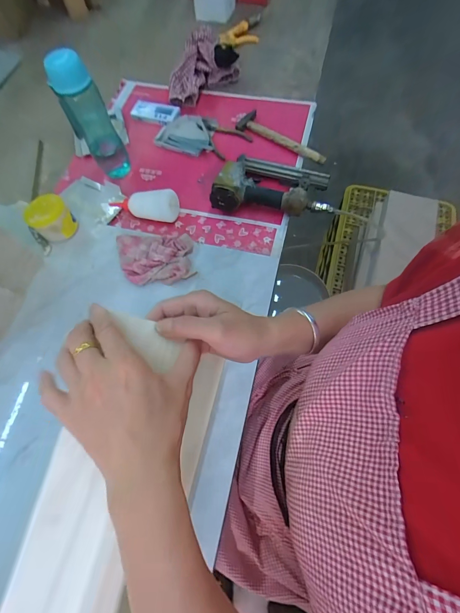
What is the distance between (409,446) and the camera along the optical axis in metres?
0.19

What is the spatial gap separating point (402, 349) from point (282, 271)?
73.8 cm

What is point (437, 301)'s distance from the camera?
21.9 cm

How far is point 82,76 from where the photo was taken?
20.05 inches

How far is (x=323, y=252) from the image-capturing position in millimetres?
1196

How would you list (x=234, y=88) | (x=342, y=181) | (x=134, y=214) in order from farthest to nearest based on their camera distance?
(x=342, y=181), (x=234, y=88), (x=134, y=214)

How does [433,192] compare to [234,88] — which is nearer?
[234,88]

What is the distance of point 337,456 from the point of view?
23.1 cm

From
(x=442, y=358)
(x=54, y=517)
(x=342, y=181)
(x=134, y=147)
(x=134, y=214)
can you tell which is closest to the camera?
(x=442, y=358)

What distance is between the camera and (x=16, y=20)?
961 millimetres

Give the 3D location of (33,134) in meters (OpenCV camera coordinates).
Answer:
(-0.535, -0.470, 0.769)

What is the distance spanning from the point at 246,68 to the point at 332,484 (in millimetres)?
990

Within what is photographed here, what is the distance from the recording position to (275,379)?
0.54m

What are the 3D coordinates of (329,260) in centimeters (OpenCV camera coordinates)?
(37.3, -17.2, 105.7)

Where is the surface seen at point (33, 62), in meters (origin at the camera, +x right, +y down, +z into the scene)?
(-0.613, -0.762, 0.880)

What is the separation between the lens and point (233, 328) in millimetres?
265

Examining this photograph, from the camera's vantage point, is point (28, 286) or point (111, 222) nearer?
point (28, 286)

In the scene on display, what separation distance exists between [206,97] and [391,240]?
64.2 cm

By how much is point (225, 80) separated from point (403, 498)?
1000mm

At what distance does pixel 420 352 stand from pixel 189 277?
41.5cm

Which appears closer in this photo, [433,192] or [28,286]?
[28,286]

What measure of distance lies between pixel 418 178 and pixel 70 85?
1930 mm

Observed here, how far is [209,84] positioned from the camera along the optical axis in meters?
0.80
